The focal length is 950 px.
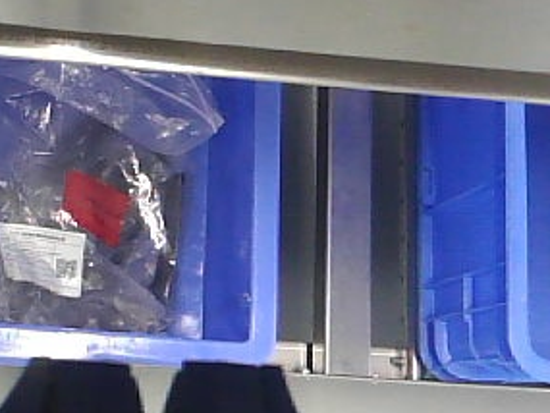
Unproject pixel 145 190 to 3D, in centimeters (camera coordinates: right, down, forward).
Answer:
(-10.3, -1.3, 76.0)

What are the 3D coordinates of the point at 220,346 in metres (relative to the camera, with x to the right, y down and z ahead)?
(-0.037, 0.097, 0.661)

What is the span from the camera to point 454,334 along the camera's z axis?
2.664ft

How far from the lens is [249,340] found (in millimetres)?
676

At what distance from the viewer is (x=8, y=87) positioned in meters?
0.74

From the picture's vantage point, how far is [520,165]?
2.401 feet

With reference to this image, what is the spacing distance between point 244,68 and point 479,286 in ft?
1.65

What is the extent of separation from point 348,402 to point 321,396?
2.8cm

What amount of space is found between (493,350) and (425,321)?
12.6cm

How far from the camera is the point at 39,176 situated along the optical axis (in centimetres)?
73.1

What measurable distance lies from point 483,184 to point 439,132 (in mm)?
99

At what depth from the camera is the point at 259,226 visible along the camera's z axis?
0.70m

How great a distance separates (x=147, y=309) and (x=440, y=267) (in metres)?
0.26

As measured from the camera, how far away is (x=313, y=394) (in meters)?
0.93

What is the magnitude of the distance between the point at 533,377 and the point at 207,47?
450mm

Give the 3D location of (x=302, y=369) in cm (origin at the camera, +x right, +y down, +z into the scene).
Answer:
(2.3, 14.3, 84.4)

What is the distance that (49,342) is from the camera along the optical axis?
645 mm

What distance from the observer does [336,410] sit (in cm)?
95.6
